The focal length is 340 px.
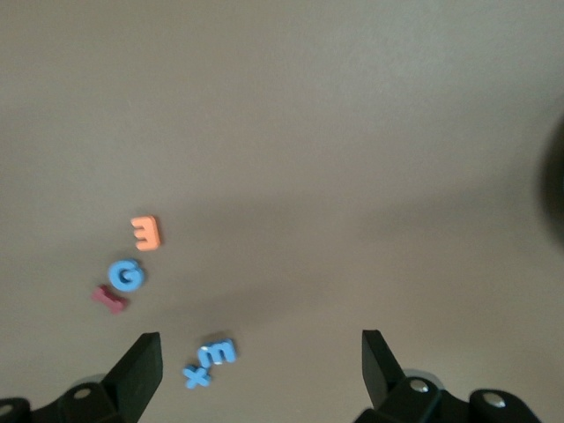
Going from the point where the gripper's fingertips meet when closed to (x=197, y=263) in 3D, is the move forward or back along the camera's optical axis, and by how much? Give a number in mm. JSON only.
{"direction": "forward", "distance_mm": 176}

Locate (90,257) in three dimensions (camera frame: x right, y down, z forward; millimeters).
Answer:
(-196, 45, 342)

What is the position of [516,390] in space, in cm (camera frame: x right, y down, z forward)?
(24.7, 18.9, 35.9)

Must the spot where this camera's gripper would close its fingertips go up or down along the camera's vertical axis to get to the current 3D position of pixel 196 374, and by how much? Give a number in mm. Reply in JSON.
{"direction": "down", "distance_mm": 110}

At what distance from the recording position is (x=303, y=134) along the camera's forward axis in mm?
311

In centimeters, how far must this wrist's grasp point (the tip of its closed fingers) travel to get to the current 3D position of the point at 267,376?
23.2

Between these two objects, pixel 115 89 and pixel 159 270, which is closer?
pixel 115 89

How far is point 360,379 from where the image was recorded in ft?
1.187

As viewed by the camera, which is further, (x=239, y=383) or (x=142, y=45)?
(x=239, y=383)

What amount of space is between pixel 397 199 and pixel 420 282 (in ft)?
0.290

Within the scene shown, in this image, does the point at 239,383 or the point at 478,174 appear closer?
the point at 478,174

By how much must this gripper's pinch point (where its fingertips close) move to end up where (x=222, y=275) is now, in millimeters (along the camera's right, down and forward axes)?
(-51, 3, 178)

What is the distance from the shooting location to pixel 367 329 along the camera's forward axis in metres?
0.349

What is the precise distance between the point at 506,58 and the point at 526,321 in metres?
0.254

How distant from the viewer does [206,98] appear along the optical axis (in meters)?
0.307

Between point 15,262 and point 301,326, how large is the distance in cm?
30.1

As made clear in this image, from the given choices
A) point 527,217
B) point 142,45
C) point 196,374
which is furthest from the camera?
point 196,374

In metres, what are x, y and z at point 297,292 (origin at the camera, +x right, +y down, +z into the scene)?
(0.013, 0.080, 0.343)

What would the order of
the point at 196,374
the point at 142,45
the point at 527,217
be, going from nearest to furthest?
1. the point at 142,45
2. the point at 527,217
3. the point at 196,374

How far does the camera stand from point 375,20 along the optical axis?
0.290 meters

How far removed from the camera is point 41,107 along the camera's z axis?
31.4cm

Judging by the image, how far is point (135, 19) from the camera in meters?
0.295

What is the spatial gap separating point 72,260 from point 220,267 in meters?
0.152

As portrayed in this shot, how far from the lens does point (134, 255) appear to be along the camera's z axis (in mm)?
340

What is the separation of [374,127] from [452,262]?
15.3 cm

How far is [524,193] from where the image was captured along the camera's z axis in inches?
12.44

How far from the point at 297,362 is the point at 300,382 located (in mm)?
25
